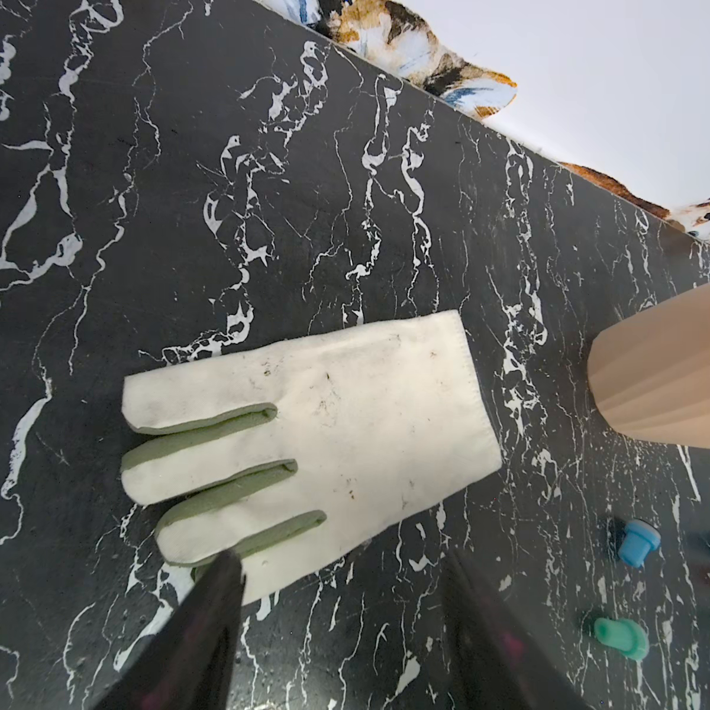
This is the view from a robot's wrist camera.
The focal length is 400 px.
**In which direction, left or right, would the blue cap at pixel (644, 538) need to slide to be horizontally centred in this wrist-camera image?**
Left

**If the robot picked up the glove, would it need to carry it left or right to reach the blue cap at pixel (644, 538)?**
Right

